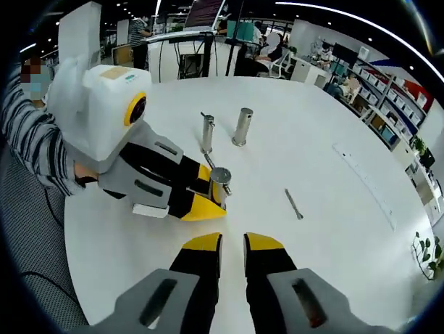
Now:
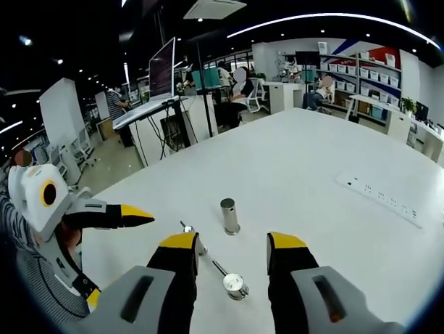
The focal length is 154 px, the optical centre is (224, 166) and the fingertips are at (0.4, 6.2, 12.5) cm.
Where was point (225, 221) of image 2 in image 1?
[237, 128]
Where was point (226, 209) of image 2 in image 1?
[244, 114]
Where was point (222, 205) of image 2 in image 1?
[242, 110]
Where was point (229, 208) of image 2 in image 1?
[247, 114]
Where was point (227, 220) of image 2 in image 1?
[239, 127]
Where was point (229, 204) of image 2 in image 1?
[248, 111]
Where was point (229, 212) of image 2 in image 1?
[246, 119]
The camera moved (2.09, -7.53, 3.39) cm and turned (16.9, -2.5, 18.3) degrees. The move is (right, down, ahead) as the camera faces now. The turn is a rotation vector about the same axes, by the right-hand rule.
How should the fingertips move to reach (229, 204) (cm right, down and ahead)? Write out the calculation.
Match in image 1: (248, 111)
Lens distortion: too large to triangulate
Depth ≈ 20.2 cm
Right of the camera = (x - centre x) * depth / focal length = (229 - 224) * 20.2 / 154 = 0.7 cm
Down from the camera = (y - centre y) * depth / focal length = (204 - 166) * 20.2 / 154 = 5.0 cm
From the fingertips = (right, down, depth) - fingertips = (0.7, 5.0, 20.2) - (0.4, 6.2, 12.5) = (0.3, -1.2, 7.7) cm
Between the fingers? no
